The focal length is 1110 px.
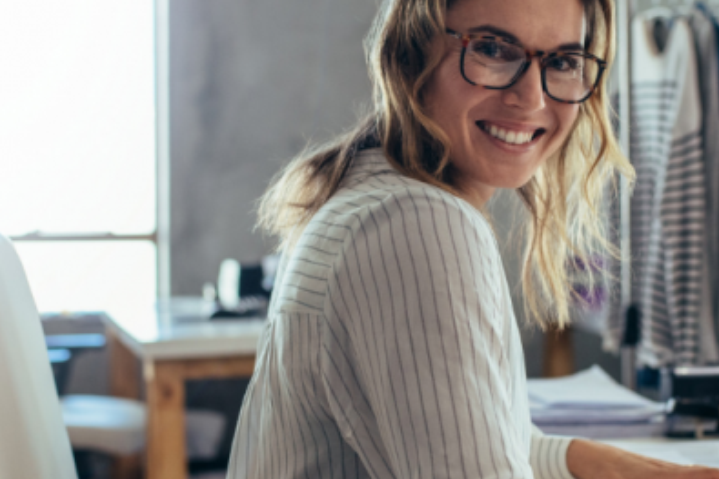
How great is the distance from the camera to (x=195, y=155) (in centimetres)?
432

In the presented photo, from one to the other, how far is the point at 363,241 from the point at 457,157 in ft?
0.92

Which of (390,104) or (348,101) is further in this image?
(348,101)

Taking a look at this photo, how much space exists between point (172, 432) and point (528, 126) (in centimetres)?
183

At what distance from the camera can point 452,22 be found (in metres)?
1.07

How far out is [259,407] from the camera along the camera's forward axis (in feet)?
3.28

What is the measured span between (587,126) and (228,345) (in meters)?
1.56

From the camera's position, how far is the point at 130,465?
3.95 m

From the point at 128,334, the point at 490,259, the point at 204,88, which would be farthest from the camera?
the point at 204,88

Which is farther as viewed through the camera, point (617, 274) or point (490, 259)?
point (617, 274)

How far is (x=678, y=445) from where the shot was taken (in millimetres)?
1411

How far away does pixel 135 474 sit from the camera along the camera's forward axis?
12.9 feet

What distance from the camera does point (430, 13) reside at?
107 centimetres

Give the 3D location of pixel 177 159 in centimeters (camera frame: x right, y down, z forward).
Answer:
(-70, -31, 431)

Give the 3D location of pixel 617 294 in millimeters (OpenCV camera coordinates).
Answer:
(767, 162, 3273)

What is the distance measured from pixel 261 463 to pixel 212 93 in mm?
3475

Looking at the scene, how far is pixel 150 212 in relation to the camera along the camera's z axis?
4568 mm

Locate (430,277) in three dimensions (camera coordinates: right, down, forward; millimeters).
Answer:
(52, 28, 815)

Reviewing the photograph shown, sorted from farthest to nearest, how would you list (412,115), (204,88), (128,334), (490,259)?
1. (204,88)
2. (128,334)
3. (412,115)
4. (490,259)

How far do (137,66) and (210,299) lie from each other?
119 centimetres

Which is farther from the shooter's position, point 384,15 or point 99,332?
point 99,332

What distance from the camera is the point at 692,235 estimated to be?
294 cm

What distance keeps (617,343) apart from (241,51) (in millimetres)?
1957
